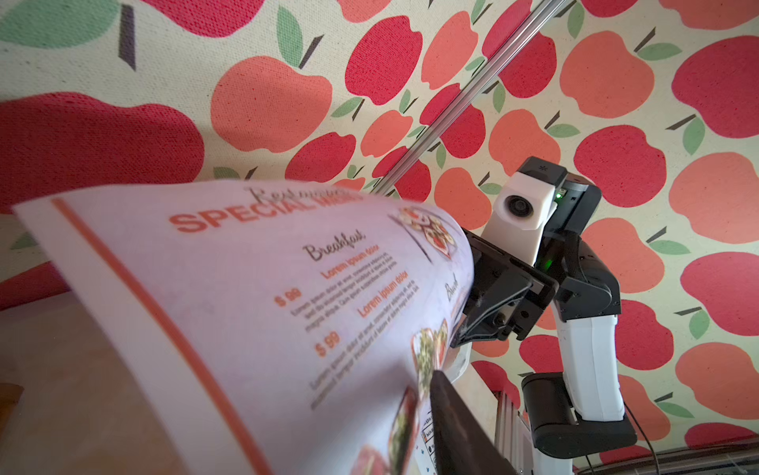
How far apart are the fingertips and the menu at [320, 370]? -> 3.3 cm
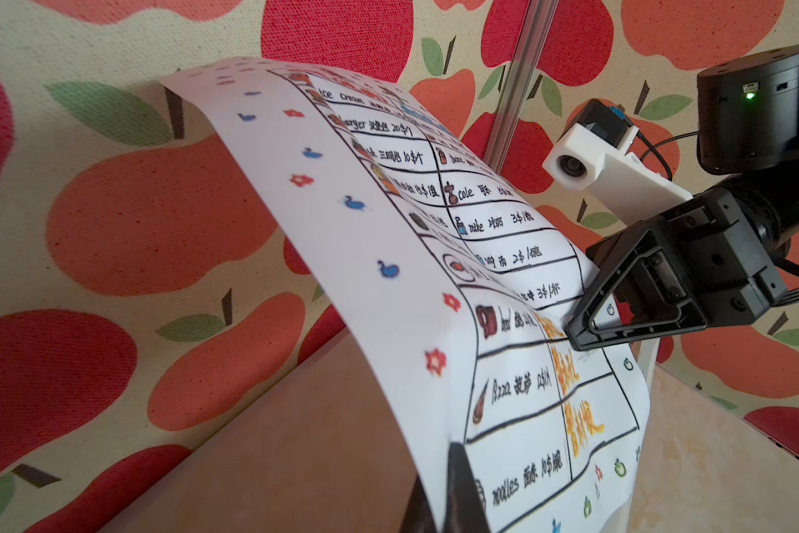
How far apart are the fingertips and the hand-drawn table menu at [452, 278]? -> 4.8 cm
